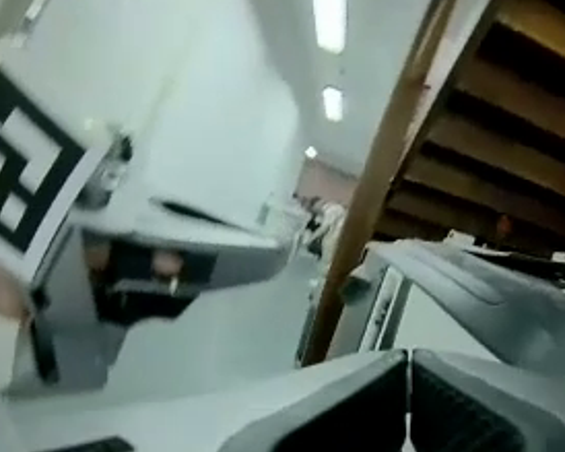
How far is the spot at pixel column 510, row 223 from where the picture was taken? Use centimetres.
Around 114.6 centimeters
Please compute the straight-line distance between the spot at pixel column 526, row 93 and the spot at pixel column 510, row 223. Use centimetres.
Around 62.8 centimeters
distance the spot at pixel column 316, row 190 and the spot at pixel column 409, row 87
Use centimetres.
Around 376.1 centimeters
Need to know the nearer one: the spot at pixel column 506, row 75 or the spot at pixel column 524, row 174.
The spot at pixel column 506, row 75
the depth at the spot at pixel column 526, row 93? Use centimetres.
Around 78.7 centimeters
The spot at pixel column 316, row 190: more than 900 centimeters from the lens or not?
No
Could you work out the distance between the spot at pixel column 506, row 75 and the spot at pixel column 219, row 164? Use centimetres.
Around 235.5 centimeters
